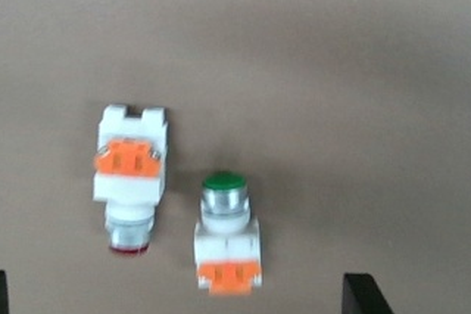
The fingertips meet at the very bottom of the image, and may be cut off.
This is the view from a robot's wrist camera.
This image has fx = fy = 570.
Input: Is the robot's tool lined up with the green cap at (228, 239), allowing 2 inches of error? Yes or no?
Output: yes
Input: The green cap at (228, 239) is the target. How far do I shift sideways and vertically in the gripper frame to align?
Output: right by 0.8 inches / down by 1.4 inches
